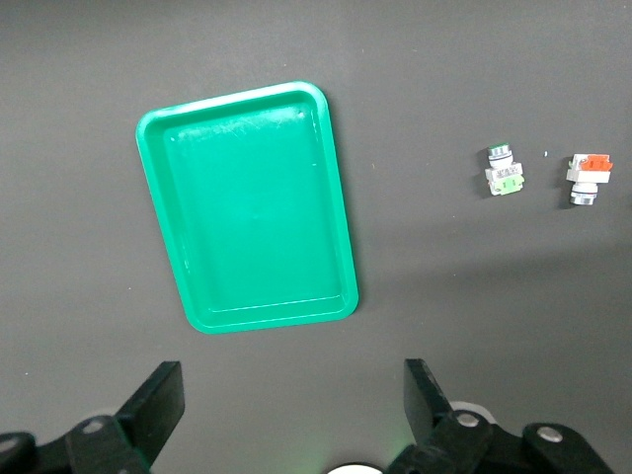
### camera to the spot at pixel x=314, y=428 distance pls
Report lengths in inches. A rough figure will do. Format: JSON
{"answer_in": 26}

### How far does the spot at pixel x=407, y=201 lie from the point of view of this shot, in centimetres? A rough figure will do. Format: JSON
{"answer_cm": 53}

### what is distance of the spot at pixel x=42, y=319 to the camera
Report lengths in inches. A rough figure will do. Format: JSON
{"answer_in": 25}

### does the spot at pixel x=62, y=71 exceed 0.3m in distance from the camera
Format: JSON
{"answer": true}

